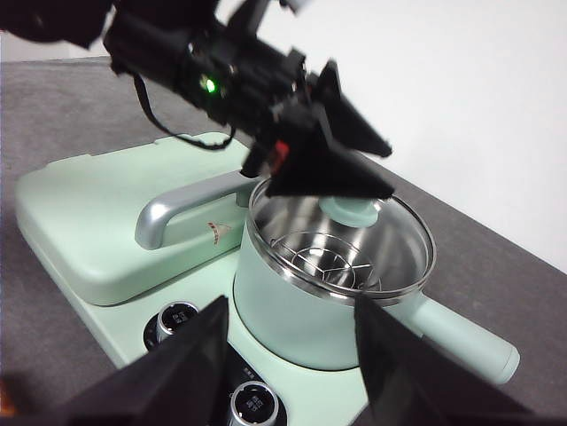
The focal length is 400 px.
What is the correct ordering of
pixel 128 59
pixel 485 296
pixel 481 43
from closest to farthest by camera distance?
1. pixel 128 59
2. pixel 485 296
3. pixel 481 43

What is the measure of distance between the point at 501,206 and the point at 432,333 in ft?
1.335

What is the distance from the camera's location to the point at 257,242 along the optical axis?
295 mm

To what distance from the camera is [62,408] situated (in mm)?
69

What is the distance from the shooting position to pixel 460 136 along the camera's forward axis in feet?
2.110

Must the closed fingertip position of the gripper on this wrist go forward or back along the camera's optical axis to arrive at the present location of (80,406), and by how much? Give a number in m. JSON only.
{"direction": "back", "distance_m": 0.055}

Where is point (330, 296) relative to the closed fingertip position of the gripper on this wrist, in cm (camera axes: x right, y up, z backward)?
(2.6, -2.8, -14.6)

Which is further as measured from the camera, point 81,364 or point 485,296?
point 485,296

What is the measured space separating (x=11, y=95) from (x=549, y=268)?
0.888m

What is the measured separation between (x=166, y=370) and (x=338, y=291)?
0.198 metres

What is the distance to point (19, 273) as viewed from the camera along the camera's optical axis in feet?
1.269

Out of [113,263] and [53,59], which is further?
[53,59]

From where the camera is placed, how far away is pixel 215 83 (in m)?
0.251

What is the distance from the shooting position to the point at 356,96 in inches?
29.20

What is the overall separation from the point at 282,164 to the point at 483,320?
360 millimetres

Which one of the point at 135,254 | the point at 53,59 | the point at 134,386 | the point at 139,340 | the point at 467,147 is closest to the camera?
the point at 134,386

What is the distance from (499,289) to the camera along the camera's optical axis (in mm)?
536

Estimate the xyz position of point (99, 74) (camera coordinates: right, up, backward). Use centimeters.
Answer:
(-37.6, 27.1, -79.1)

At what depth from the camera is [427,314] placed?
31.0 centimetres

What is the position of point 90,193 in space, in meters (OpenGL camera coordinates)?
(-0.185, 0.017, -0.372)

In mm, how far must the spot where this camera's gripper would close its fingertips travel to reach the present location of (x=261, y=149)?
163

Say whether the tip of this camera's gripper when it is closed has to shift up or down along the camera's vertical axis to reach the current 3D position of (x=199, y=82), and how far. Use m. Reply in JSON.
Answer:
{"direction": "up", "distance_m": 0.111}

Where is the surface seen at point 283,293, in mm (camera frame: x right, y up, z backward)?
(-5, -58, -283)

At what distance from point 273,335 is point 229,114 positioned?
0.169 metres

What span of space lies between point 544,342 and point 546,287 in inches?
4.41

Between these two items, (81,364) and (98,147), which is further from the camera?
(98,147)

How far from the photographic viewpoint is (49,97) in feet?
2.210
